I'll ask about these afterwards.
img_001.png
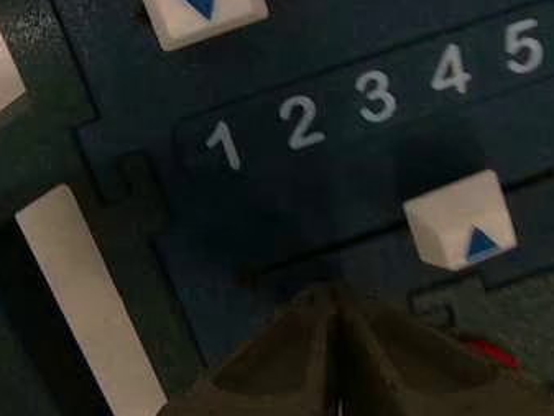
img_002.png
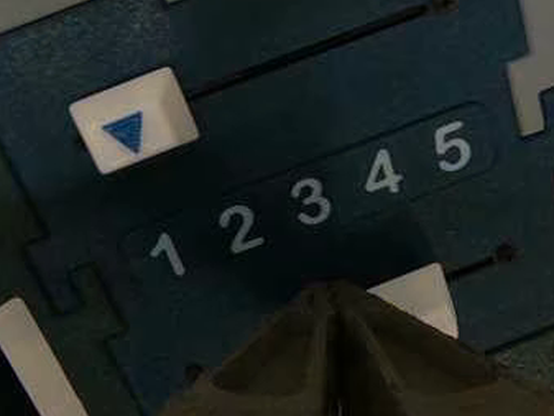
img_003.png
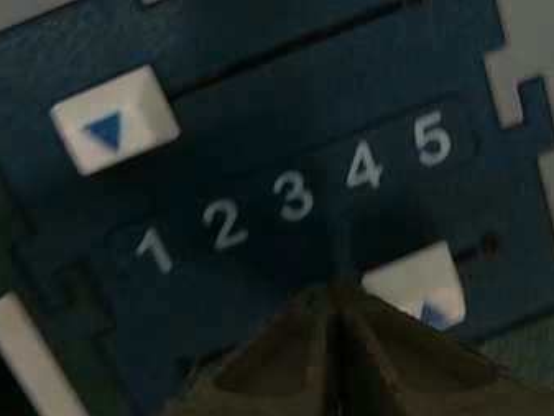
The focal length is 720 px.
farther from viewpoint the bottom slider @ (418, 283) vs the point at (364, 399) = The bottom slider @ (418, 283)
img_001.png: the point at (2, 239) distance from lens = 0.146 m
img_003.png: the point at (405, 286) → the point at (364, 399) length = 0.037 m
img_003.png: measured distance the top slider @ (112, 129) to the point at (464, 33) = 0.068 m
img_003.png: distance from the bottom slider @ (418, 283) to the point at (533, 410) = 0.063 m
